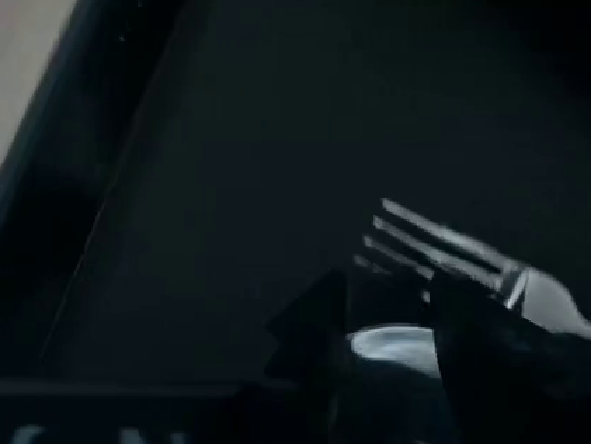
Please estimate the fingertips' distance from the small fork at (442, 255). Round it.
2 centimeters.

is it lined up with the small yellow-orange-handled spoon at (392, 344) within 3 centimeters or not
Yes.

